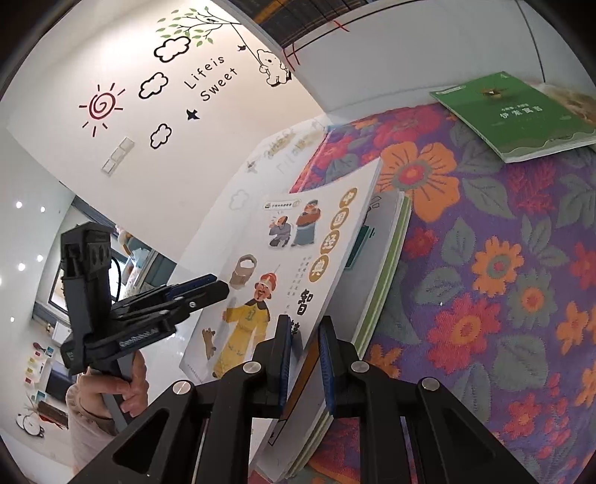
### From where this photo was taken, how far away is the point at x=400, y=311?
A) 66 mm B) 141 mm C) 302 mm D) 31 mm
B

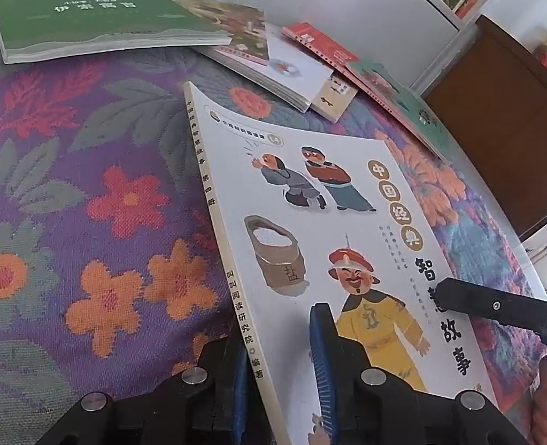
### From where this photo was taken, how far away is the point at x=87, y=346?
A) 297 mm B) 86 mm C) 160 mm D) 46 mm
B

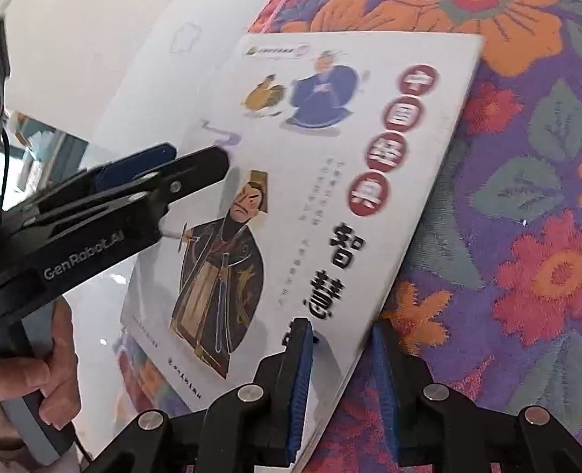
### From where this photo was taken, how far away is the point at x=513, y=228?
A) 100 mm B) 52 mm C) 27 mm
A

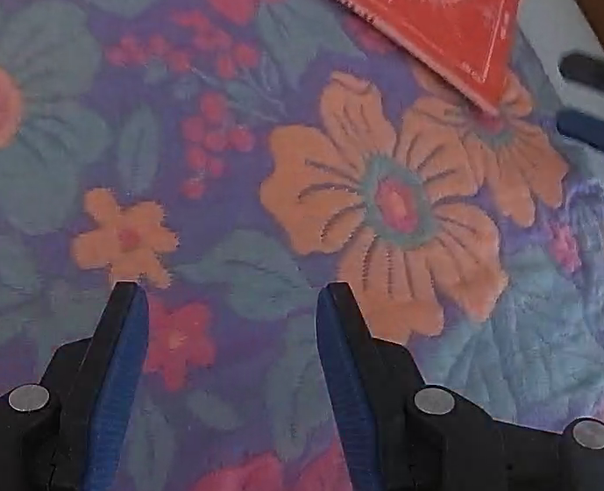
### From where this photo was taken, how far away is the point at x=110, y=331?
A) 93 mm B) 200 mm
A

